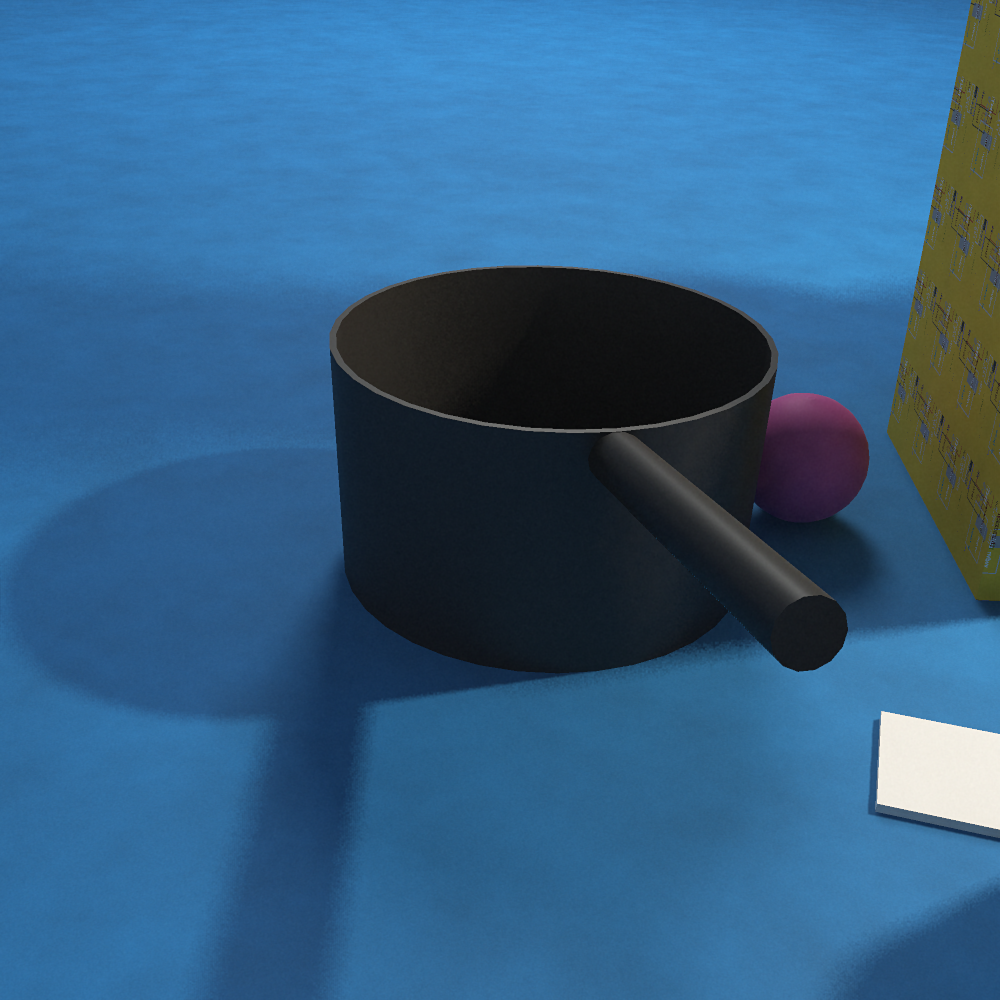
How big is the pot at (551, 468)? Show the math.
True size ~ 18.4 cm
Edges: (338, 469), (759, 468)
Size in pixels = sqrt((759 - 338)**2 + (469 - 468)**2) = 421 px
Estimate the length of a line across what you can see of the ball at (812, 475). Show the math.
True size ~ 6.4 cm
Edges: (804, 522), (826, 397)
Size in pixels = sqrt((826 - 804)**2 + (522 - 397)**2) = 127 px
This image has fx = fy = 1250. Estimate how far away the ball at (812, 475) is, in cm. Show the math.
Distance = focal length * true size / size in pixels = 1250 * 6.4 / 127 = 63.0 cm
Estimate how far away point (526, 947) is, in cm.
40.5
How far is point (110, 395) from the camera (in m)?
0.770
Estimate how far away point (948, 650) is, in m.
0.557
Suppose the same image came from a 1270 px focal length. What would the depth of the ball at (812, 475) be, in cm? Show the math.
Distance = focal length * true size / size in pixels = 1270 * 6.4 / 127 = 64.0 cm
